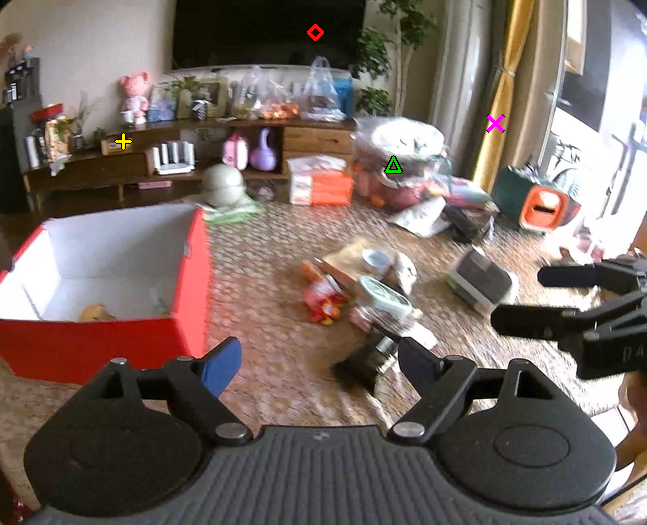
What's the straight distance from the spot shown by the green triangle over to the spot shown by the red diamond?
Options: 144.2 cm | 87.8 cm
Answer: 144.2 cm
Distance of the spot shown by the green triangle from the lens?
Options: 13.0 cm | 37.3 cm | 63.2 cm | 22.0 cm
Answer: 63.2 cm
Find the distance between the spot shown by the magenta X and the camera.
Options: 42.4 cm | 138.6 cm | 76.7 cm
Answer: 138.6 cm
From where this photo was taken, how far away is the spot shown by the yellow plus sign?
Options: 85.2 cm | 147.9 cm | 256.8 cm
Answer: 147.9 cm
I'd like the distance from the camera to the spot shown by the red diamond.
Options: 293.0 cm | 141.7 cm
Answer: 141.7 cm
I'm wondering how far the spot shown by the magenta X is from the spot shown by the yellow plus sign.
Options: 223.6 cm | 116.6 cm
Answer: 223.6 cm
